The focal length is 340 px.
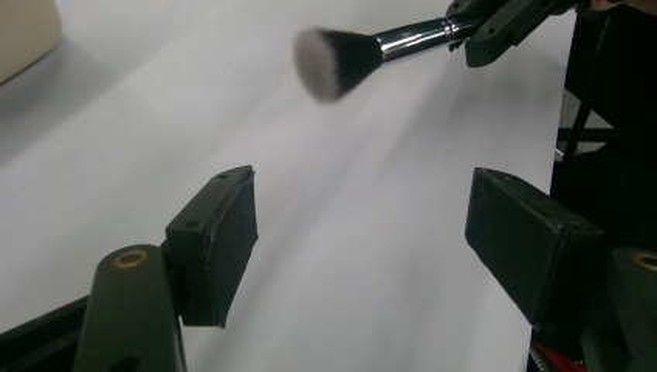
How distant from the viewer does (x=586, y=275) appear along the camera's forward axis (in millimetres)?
70

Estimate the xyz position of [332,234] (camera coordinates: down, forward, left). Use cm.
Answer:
(2.6, 18.2, -0.2)

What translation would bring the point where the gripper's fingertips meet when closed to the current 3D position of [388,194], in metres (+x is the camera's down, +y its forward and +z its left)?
(0.003, 0.093, -0.026)

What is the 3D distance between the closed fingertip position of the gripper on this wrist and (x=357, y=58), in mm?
50

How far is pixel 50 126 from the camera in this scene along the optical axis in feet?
0.512

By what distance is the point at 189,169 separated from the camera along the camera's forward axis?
0.170 metres

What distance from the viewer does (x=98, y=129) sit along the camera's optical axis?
0.163 m

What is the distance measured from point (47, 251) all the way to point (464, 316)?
8.08 inches

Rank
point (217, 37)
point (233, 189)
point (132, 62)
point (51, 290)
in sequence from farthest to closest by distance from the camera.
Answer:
1. point (217, 37)
2. point (132, 62)
3. point (51, 290)
4. point (233, 189)

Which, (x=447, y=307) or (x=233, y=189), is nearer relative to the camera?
(x=233, y=189)

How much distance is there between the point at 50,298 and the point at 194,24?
6.46 inches

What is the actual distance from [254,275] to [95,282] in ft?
0.336

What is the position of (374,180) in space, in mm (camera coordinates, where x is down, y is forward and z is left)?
(-3, 205, -28)

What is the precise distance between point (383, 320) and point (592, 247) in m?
0.123

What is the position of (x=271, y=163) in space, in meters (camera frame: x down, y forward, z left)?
(-0.013, 0.186, 0.031)

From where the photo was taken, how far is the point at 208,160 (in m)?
0.175

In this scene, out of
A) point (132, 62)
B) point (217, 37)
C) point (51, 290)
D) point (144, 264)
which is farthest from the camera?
point (217, 37)

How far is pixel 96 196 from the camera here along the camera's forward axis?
0.151 meters

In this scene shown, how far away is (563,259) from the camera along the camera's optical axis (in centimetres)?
6.9

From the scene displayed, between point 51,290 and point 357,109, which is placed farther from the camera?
point 357,109

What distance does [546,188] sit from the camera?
0.254m

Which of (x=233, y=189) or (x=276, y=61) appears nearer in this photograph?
(x=233, y=189)

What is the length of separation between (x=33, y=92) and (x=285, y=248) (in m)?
0.142

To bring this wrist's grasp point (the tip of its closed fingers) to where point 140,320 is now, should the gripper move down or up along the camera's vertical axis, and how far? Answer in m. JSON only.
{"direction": "down", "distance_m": 0.019}

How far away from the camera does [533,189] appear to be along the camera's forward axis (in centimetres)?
8.6

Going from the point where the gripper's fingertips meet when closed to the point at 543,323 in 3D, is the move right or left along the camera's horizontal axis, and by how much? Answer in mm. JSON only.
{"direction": "right", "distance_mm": 37}
